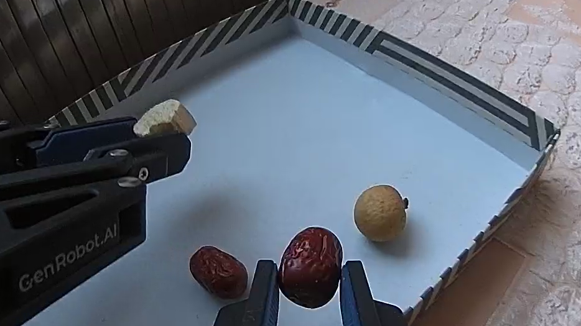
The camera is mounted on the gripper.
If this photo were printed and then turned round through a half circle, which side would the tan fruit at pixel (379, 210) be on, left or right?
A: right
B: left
B
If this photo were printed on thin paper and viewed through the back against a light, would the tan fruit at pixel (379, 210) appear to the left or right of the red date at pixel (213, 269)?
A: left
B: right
A
